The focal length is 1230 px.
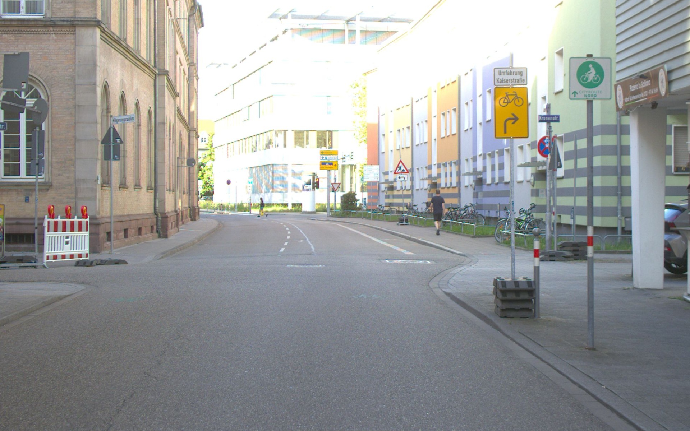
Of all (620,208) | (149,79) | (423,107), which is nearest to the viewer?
(620,208)

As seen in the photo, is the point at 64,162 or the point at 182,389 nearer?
the point at 182,389

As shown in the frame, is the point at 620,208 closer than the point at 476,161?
Yes

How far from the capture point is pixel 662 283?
19.7m

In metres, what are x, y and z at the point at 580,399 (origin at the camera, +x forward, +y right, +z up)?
(10.10, 1.96, -1.54)

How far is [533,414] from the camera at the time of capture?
938cm

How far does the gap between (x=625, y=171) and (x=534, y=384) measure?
24.0 m

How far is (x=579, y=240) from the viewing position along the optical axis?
34720 millimetres

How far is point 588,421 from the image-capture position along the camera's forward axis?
9186mm

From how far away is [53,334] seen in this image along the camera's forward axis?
15017 mm

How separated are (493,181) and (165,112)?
757 inches

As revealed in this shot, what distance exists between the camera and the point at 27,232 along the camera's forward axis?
31726 mm

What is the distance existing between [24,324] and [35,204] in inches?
667

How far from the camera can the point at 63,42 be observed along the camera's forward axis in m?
31.7

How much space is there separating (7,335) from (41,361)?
6.98ft

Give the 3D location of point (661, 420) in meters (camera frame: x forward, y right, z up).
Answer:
(9.06, 2.35, -1.53)

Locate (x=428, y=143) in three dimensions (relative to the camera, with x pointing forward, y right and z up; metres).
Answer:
(77.76, 5.43, 4.26)

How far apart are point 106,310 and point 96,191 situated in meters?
14.4

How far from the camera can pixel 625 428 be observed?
8.81 metres

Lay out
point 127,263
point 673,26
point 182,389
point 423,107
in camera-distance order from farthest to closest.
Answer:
point 423,107 > point 127,263 > point 673,26 > point 182,389

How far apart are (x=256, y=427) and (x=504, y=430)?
69.6 inches

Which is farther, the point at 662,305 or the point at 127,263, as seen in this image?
the point at 127,263

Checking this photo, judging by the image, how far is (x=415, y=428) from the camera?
8877mm
